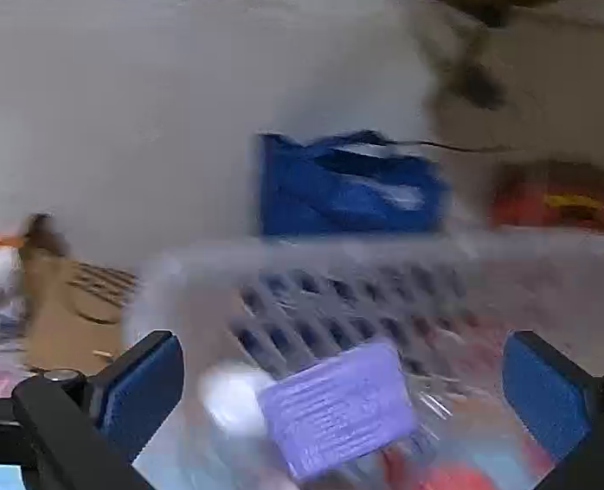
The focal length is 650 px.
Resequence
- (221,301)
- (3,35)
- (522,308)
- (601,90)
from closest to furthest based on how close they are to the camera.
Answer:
(221,301), (522,308), (3,35), (601,90)

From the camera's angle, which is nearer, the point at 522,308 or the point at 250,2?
the point at 522,308

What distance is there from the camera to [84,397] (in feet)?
0.353

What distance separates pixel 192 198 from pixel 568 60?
61.2cm

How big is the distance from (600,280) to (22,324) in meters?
0.841

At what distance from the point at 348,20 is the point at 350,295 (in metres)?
0.634

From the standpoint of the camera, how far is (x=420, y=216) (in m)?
0.824

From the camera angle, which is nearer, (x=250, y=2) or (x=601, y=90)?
(x=250, y=2)

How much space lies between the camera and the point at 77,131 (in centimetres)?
90.5

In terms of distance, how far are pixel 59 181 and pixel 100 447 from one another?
925mm

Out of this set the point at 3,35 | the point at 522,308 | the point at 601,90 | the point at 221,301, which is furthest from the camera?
the point at 601,90

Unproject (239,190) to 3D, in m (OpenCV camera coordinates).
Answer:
(-0.094, -0.081, 0.958)

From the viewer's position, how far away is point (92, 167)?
92.7cm

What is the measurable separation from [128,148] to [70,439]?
881 millimetres

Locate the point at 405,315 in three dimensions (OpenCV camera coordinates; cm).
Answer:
(5.5, 3.9, 34.4)

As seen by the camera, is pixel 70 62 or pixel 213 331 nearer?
pixel 213 331

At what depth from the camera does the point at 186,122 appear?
91.0 centimetres

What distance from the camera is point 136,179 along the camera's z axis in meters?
0.940

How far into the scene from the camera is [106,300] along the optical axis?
0.957 meters

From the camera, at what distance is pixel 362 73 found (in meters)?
0.898

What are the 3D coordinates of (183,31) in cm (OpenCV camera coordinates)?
(-16.8, -29.6, 85.8)

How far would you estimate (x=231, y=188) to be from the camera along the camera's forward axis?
956 millimetres

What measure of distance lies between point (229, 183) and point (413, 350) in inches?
25.31
